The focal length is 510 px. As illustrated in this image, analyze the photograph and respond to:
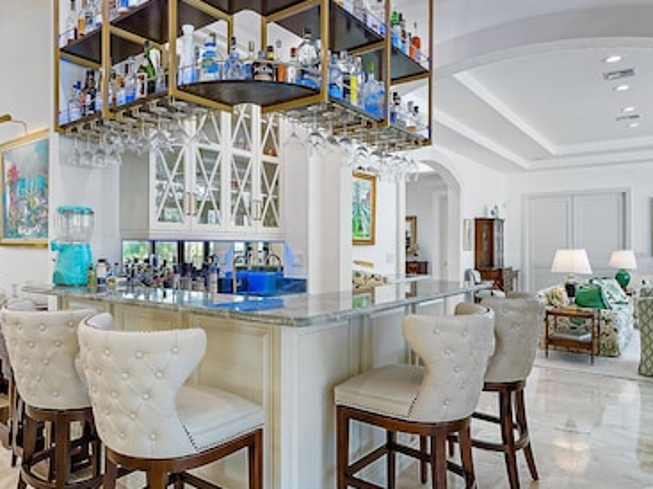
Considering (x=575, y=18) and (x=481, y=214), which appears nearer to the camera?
(x=575, y=18)

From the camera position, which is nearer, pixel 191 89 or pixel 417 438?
pixel 191 89

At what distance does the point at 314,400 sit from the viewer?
2154 millimetres

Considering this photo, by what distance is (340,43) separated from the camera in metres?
2.89

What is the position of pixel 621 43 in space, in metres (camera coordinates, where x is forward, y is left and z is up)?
(3.29, -1.70, 1.17)

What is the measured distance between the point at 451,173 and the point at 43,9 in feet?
20.2

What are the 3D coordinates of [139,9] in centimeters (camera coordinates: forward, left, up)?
(240, 90, 112)

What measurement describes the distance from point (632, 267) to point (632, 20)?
6.10 meters

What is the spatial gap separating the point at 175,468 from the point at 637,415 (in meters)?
3.69

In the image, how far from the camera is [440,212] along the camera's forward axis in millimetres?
11334

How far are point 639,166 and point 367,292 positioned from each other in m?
8.12

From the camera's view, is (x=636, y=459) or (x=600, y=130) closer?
(x=636, y=459)

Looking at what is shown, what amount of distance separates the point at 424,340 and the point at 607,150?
28.2 ft

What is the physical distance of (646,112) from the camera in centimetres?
723

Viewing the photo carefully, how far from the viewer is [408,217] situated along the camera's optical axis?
11624 mm

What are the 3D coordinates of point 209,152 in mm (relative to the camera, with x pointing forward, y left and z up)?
(3904, 924, 712)

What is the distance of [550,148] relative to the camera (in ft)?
29.4

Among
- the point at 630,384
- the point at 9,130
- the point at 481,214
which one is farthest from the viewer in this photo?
the point at 481,214

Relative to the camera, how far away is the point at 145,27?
2.59 metres

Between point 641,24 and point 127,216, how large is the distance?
10.8ft

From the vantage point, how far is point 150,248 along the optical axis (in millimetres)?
3797

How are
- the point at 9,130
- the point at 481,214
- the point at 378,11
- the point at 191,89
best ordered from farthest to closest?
1. the point at 481,214
2. the point at 9,130
3. the point at 378,11
4. the point at 191,89

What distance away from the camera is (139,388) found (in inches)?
59.4
